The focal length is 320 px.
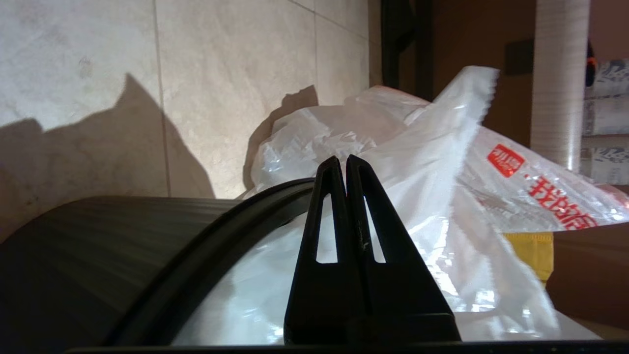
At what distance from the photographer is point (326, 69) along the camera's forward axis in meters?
0.597

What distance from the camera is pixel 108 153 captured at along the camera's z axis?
1.045 feet

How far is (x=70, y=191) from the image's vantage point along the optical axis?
29.3cm

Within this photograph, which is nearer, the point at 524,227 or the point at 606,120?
the point at 524,227

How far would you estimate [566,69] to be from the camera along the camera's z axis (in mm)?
491

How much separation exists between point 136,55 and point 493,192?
422mm

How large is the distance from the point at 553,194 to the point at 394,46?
53.1 cm

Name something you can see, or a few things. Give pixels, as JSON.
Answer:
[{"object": "bin", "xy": [74, 256]}]

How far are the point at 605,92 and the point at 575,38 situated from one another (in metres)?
0.185

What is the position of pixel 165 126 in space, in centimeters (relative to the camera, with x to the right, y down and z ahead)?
(-16.9, -6.0, 36.2)

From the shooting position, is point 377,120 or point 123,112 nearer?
point 123,112

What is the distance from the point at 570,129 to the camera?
1.657 feet

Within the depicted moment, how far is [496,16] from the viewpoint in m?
0.818

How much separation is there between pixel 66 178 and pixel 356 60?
561 millimetres

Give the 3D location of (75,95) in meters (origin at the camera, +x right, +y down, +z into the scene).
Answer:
(-0.220, -0.077, 0.294)

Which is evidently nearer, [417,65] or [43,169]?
[43,169]

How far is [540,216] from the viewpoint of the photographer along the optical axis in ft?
1.232

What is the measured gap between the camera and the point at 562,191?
0.360 meters
